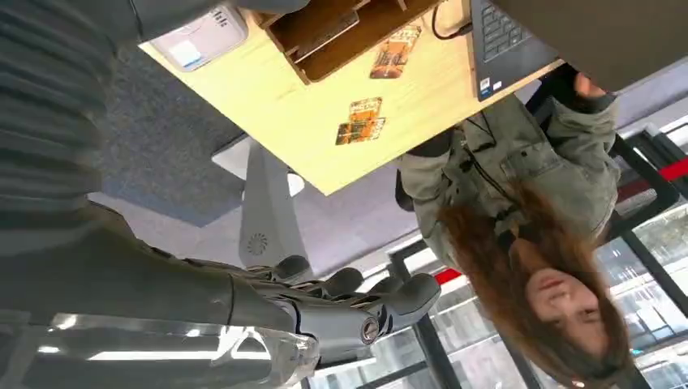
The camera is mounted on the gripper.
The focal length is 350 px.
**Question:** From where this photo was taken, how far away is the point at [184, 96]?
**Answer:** approx. 1381 millimeters

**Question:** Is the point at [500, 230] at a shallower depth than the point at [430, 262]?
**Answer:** yes

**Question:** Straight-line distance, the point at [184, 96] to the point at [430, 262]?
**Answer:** approx. 3348 millimeters

